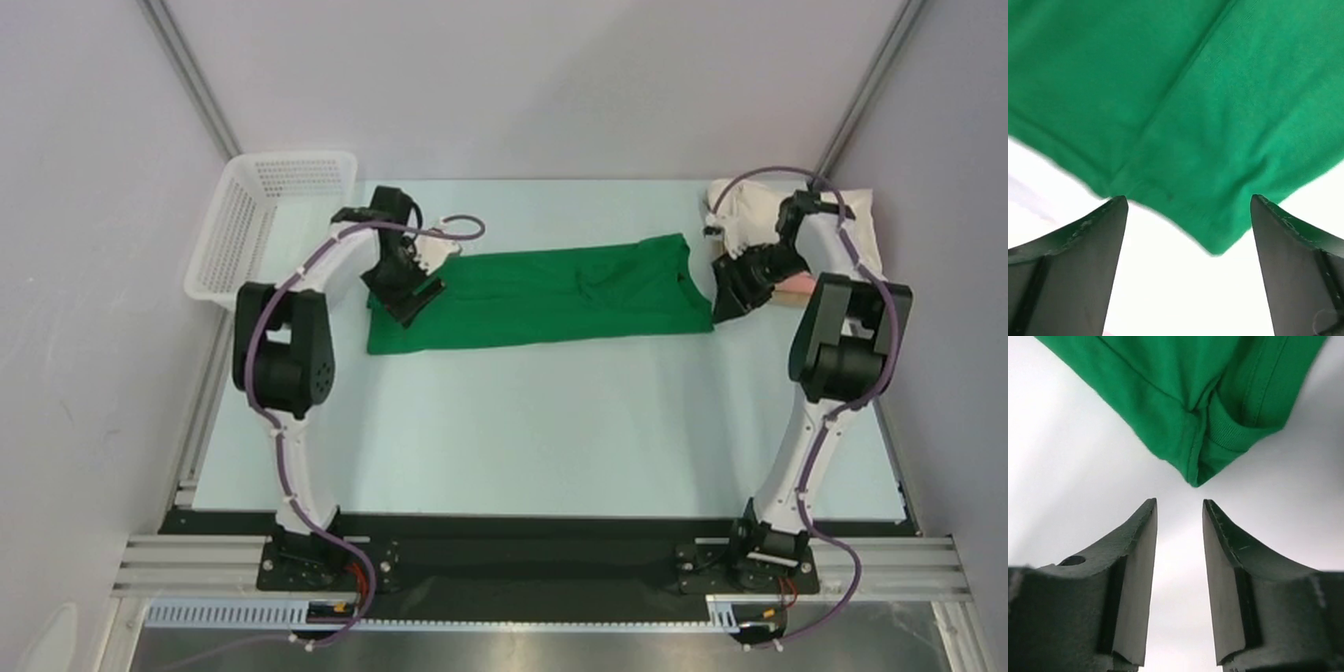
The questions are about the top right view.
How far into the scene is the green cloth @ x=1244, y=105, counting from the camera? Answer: 0.143 m
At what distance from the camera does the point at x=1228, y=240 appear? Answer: 0.200 m
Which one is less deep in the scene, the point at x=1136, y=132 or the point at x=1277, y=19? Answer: the point at x=1277, y=19
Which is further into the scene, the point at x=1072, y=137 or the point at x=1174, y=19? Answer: the point at x=1072, y=137
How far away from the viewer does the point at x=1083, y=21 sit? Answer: 0.127 m
